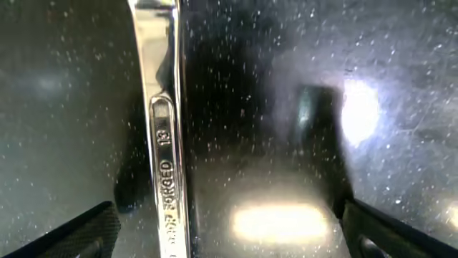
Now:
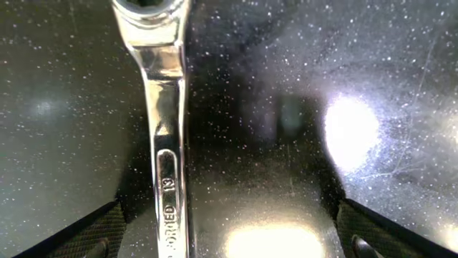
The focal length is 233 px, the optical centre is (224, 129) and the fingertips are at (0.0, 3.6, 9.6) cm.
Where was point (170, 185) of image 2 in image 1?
[166, 138]
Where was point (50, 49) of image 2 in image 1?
out of view
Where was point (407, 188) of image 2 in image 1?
[430, 147]
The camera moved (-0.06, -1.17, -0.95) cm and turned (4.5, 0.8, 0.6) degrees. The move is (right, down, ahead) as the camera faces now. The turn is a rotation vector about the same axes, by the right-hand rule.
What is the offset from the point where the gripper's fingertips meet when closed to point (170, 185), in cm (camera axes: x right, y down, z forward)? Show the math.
Same point in image 1: (166, 138)
Lens distortion: small
With the camera's turn undone = (166, 138) rotated by (-4.5, -0.8, -0.6) degrees = (162, 157)
Disparity in y = 157 - 185 = -28 px
Pixels from centre = 157 - 129 = 28 px
Depth = (focal length * move down - pixels from centre * move ahead) / disparity = (233 * (-1.17) - 28 * (-0.95)) / (-28) = (-272.61 - (-26.6)) / (-28) = -246.01 / (-28) = 8.8 cm
Right of the camera = (x - centre x) * depth / focal length = (170 - 224) * 8.8 / 233 = -2.0 cm
Down from the camera = (y - centre y) * depth / focal length = (185 - 129) * 8.8 / 233 = 2.1 cm
Offset = (right, down, depth) - fingertips = (-2.0, 2.1, 8.8) - (0.0, 3.6, 9.6) = (-2.0, -1.5, -0.8) cm
If I closed now, would that point be between the fingertips? maybe
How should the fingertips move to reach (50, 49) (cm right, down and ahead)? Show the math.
Same point in image 1: out of view, so can't triangulate
Estimated depth: about 7.9 cm
Right of the camera = (x - centre x) * depth / focal length = (50 - 224) * 7.9 / 233 = -5.9 cm
Down from the camera = (y - centre y) * depth / focal length = (49 - 129) * 7.9 / 233 = -2.7 cm
Offset = (right, down, depth) - fingertips = (-5.9, -2.7, 7.9) - (0.0, 3.6, 9.6) = (-5.9, -6.3, -1.7) cm
If I closed now, would that point be between the fingertips? no
